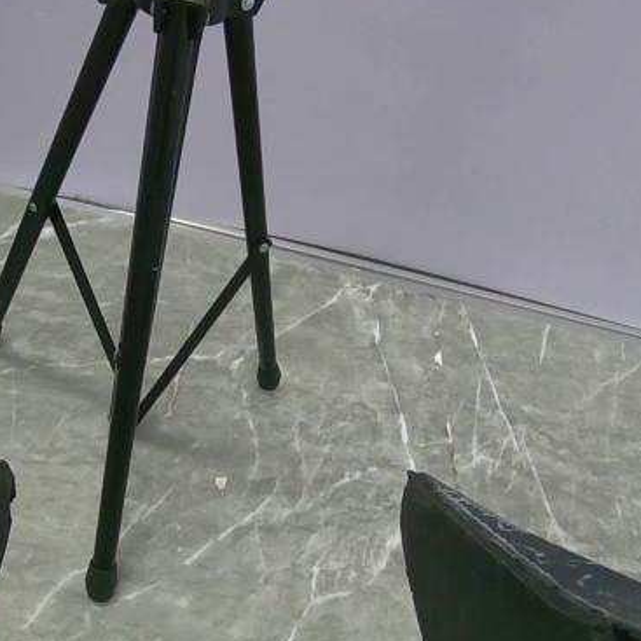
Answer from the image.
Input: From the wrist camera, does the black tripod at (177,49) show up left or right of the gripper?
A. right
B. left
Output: B. left
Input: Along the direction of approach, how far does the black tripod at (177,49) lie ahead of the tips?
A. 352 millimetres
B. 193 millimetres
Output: B. 193 millimetres
